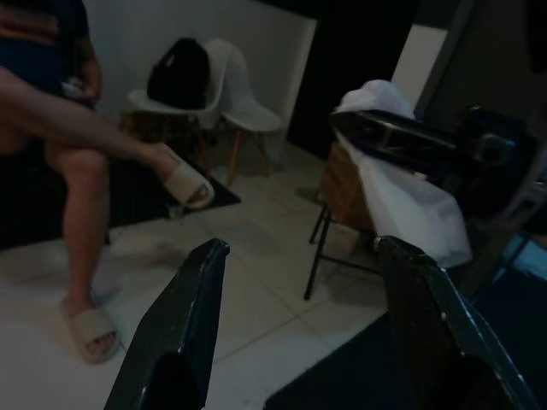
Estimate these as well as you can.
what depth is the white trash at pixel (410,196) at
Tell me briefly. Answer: Roughly 0.192 m.
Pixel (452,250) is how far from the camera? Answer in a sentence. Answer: Its depth is about 0.176 m.
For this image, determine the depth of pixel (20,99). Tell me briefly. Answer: 0.806 m, roughly.
